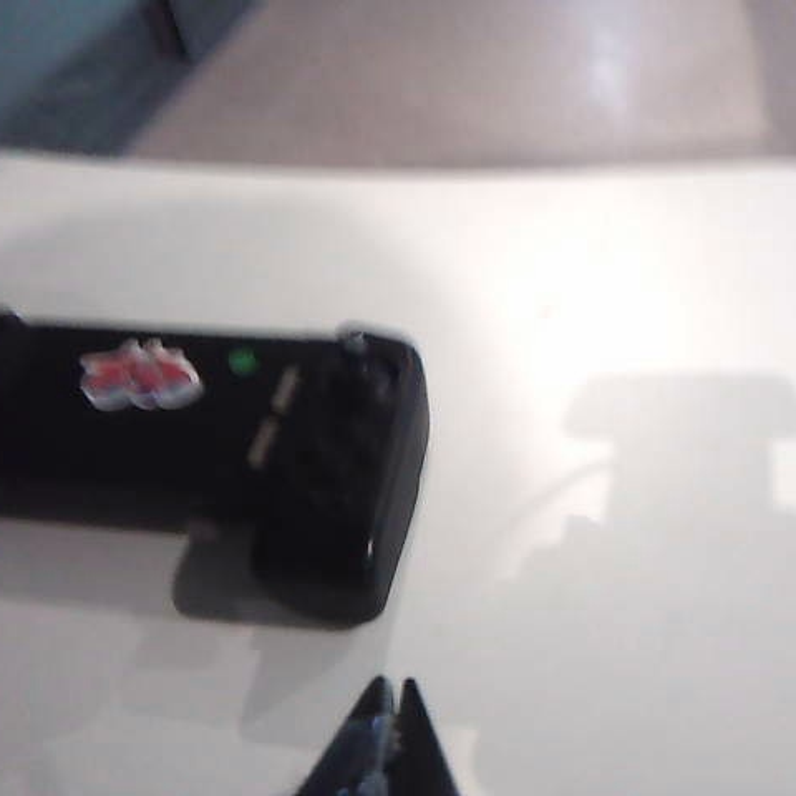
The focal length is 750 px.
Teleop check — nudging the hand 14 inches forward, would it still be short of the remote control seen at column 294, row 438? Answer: Nope.
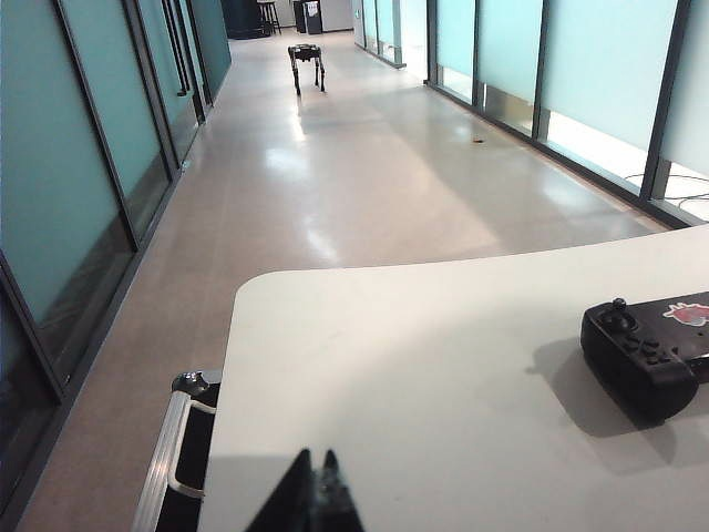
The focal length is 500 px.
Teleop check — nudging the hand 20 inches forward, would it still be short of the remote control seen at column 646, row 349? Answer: Nope.
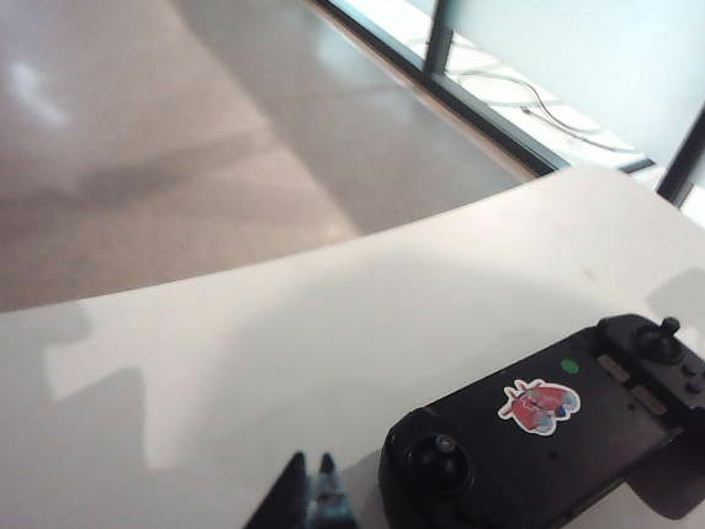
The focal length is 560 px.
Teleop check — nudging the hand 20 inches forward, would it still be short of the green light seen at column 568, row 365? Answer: Nope.
